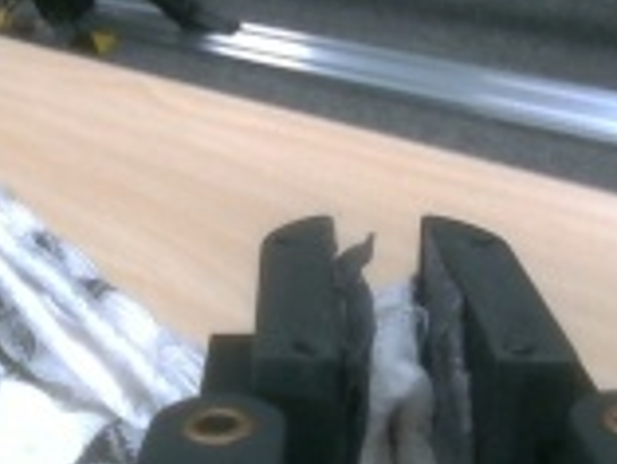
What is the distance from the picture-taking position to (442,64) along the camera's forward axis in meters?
1.320

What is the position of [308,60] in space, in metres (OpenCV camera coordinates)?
(0.000, -0.280, 1.399)

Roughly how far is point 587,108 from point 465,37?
0.259 m

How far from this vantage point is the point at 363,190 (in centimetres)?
40.5

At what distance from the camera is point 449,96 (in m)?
1.272

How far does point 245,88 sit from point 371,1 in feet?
0.863

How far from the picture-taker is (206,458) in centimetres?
6.6

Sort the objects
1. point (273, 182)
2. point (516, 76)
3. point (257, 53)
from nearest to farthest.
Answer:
point (273, 182) → point (516, 76) → point (257, 53)

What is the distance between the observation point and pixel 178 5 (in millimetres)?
1462

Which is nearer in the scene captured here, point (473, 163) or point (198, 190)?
point (473, 163)

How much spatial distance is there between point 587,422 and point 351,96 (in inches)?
51.79

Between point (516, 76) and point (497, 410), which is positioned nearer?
point (497, 410)

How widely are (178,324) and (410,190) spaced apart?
0.123 metres

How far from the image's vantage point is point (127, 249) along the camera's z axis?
0.414 metres

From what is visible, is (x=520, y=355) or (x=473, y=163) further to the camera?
(x=473, y=163)

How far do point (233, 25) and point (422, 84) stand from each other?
384 millimetres

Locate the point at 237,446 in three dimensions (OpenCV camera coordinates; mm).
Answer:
(-5, 17, 67)

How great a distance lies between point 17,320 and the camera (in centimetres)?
11.9

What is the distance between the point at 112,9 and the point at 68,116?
118.8 cm

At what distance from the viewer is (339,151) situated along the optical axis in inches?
16.65

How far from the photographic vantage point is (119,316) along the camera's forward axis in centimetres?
11.9

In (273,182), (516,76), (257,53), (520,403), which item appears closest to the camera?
(520,403)

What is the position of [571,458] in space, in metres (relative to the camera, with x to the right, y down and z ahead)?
(0.021, 0.018, 0.069)
